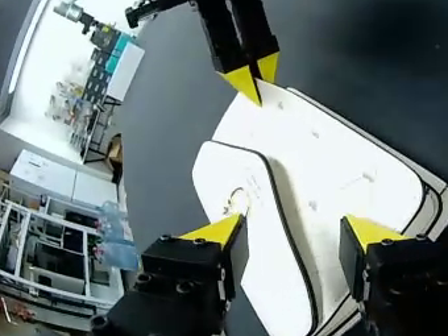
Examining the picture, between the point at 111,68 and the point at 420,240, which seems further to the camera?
the point at 111,68

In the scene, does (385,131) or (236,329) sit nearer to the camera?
(385,131)

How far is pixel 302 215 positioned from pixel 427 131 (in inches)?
3.88

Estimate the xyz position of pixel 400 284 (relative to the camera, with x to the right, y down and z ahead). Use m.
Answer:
(0.049, 0.038, 0.065)

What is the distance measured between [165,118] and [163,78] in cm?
21.2

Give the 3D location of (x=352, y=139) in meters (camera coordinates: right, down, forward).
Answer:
(0.066, -0.014, 0.132)

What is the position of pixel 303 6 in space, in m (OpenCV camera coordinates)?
(0.092, -0.199, 0.292)

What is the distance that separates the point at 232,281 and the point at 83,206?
4955 millimetres

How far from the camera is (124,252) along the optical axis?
3221 millimetres

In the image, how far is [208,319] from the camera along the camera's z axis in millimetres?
74

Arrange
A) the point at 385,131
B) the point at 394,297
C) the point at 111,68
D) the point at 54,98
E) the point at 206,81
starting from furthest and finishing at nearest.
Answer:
the point at 54,98 → the point at 111,68 → the point at 206,81 → the point at 385,131 → the point at 394,297

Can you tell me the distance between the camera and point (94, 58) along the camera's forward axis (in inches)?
188.05

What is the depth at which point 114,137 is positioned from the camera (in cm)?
525.6

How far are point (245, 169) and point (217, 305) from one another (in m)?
0.130

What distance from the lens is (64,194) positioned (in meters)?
4.349

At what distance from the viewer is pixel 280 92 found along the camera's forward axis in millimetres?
193

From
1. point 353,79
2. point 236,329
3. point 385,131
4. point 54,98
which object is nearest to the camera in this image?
point 385,131

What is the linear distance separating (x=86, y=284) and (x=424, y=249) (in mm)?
3876

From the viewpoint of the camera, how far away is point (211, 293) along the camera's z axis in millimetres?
79

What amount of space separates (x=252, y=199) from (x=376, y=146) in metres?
0.094

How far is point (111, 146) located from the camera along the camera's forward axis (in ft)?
17.250

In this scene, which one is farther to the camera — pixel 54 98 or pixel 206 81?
pixel 54 98

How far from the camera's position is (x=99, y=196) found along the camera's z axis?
4.773 metres
